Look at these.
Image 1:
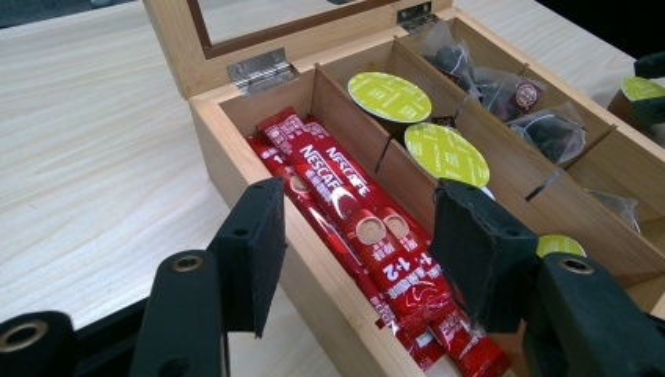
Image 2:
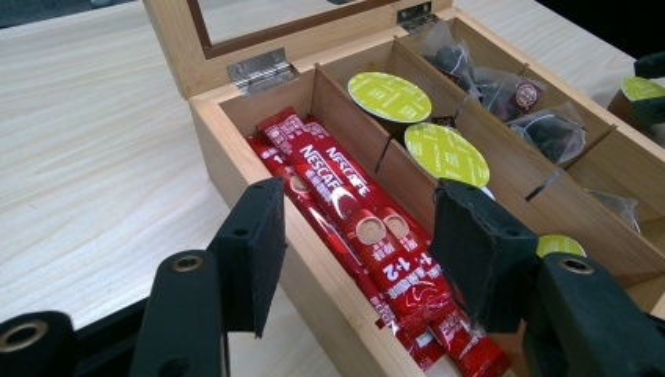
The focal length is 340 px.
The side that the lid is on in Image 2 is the left.
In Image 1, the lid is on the left.
